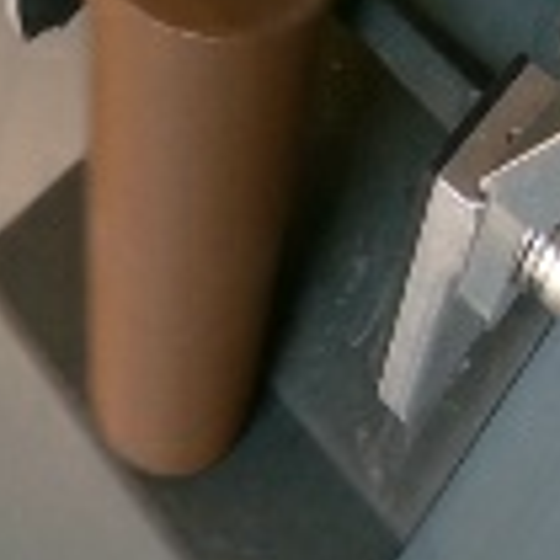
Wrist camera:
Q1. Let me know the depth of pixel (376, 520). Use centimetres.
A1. ~20.5 centimetres.

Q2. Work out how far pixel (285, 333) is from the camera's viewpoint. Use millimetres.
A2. ~213 millimetres.

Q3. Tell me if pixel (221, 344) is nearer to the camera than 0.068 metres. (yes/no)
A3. No.

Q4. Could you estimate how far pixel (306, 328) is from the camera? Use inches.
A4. ~8.3 inches.

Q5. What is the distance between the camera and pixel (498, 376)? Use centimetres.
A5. ~19.2 centimetres.

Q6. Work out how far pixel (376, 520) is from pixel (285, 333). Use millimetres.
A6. ~41 millimetres.

